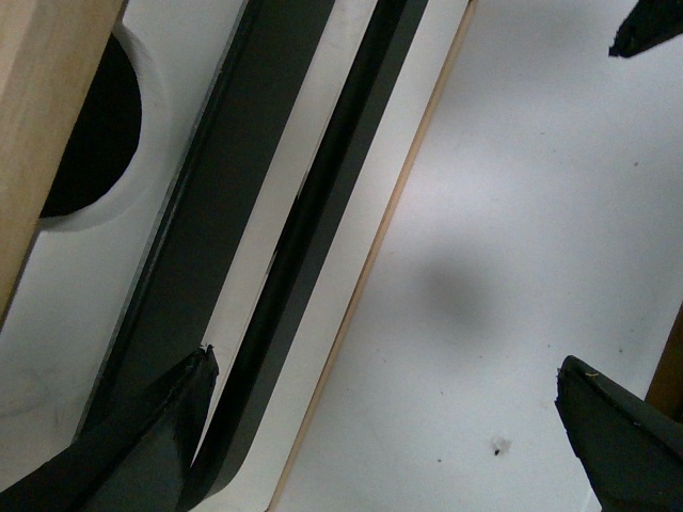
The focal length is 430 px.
Report fingertip-to-handle near (320, 224) range. (in cm) Number only.
3.5
